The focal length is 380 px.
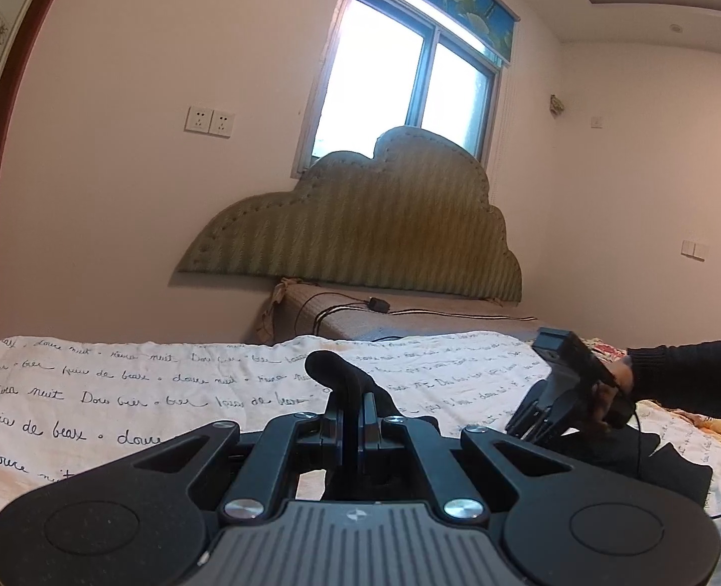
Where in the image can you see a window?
[410, 86]

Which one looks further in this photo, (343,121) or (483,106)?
(483,106)

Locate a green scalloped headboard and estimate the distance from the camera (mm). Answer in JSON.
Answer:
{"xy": [360, 227], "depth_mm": 1532}

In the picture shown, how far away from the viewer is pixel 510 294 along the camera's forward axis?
2352 millimetres

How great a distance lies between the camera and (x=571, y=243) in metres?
2.202

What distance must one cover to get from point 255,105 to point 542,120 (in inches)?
76.82

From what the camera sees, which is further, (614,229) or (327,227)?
(614,229)

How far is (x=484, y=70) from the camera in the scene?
1812mm

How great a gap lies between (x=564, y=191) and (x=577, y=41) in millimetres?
1322

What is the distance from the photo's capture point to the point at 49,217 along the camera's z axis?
89.3cm

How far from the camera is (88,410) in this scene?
0.960ft

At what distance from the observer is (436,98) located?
1.714 metres

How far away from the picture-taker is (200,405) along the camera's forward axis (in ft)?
1.258

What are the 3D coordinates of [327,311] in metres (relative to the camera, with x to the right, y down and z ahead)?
(-0.102, 0.056, 1.144)

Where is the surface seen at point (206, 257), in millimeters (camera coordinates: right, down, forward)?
(-531, -126, 1212)

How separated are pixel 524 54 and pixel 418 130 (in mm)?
1220

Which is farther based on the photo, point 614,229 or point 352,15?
point 614,229

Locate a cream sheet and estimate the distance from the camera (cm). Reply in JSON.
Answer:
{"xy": [109, 408], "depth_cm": 31.3}

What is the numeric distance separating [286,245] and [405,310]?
514mm

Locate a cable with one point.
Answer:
[427,312]

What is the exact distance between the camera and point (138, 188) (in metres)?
1.054
